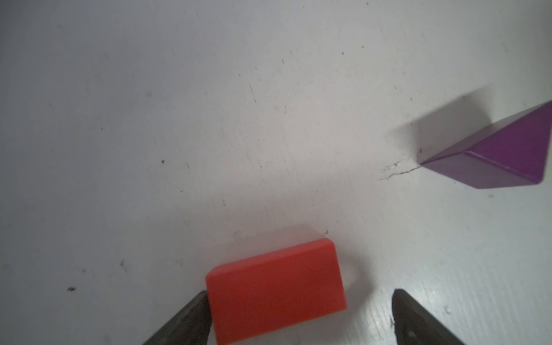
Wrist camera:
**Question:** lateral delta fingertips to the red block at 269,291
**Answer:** Left 0.8 cm

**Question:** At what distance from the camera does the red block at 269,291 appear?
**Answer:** Around 8.7 cm

